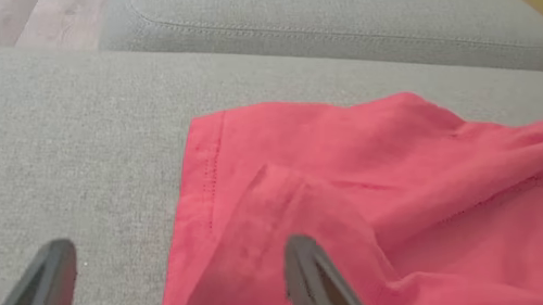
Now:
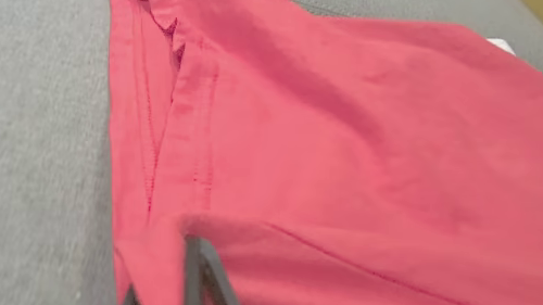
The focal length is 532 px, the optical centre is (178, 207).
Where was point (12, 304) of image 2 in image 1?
hidden
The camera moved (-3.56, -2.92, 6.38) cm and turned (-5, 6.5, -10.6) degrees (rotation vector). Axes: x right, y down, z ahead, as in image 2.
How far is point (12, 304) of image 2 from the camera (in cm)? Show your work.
Match in image 1: hidden, so can't triangulate
Depth by eye ~ 14.1 cm
